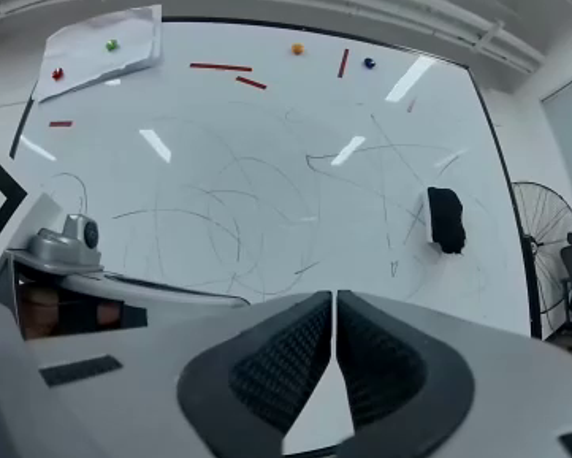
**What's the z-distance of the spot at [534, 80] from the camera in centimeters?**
127.6 cm

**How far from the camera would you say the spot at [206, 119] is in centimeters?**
40.6 cm

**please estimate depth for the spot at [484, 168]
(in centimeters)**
46.7 cm

